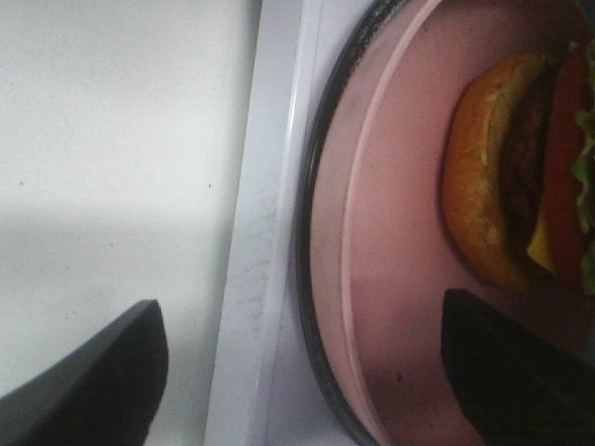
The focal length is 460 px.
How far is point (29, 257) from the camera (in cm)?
15.4
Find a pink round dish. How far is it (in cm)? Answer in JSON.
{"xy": [385, 260], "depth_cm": 18.1}
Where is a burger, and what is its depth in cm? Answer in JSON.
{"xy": [519, 171], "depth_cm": 16.5}
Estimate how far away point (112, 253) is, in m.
0.17
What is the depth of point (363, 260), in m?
0.17
